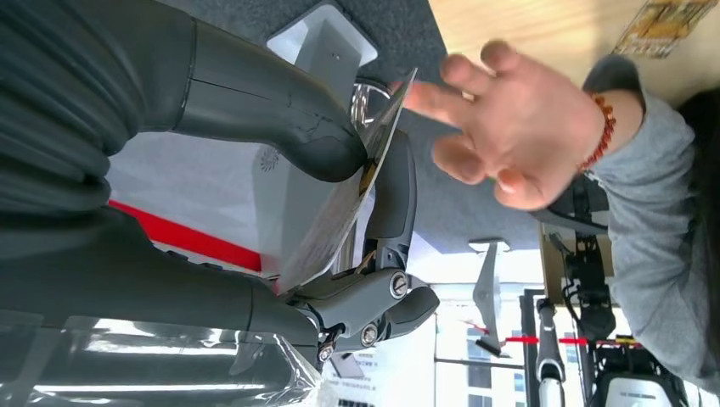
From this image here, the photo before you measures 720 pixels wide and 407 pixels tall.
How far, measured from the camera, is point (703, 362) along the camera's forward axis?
0.362 m

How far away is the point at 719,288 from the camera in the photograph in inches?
13.22

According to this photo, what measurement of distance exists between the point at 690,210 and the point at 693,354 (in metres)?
0.146

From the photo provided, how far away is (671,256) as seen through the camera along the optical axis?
37.1 centimetres

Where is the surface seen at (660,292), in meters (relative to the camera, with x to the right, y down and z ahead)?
(0.318, 0.089, 0.381)

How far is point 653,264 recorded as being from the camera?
1.252 feet

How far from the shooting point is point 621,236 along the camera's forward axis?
0.401 m

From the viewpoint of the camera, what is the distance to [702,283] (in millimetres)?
355

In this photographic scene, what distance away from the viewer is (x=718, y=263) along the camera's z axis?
0.333 meters

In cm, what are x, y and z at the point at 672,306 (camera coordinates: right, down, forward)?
(32.5, 10.2, 37.5)

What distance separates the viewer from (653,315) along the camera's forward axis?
38.9 cm

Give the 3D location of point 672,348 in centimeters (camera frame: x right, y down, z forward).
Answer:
(32.9, 14.8, 37.9)

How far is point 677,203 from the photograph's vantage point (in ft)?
1.160
